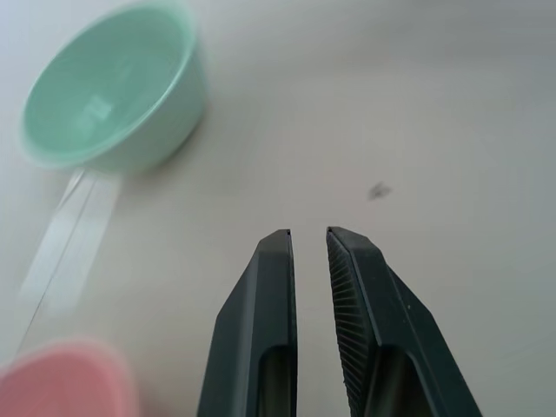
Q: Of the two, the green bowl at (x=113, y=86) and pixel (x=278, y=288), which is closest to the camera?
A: Pixel (x=278, y=288).
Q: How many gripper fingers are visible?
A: There are two gripper fingers visible.
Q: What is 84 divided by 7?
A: 12
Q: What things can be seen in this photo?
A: mint green bowl, rounded pink object, gripper fingers, pale surface, strip of tape
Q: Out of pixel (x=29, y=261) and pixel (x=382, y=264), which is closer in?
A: Pixel (x=382, y=264).
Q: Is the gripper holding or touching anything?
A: No, the gripper is open and nothing is between its fingers.
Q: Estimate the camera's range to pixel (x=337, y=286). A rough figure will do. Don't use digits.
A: Eight centimetres.
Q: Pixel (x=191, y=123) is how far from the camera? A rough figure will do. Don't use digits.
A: Twenty-two centimetres.
